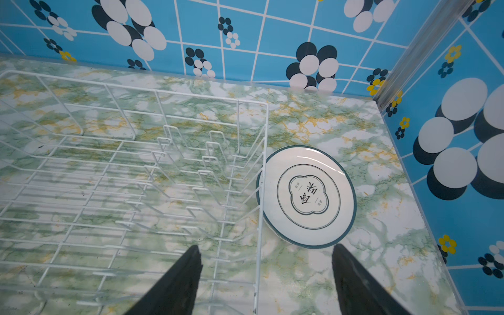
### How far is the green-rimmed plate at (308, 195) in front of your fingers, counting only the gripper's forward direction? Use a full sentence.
Only counting the approach direction, the green-rimmed plate at (308, 195) is forward of the fingertip plane by 19.5 centimeters.

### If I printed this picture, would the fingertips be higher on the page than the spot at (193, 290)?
Yes.

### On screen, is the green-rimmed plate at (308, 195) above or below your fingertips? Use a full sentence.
The green-rimmed plate at (308, 195) appears above the fingertips in the image.

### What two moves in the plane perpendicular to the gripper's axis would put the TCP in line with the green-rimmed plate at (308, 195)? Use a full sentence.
To line the gripper up with the green-rimmed plate at (308, 195) in its own frame, it should move 8.0 centimeters to the right and 12.4 centimeters down.

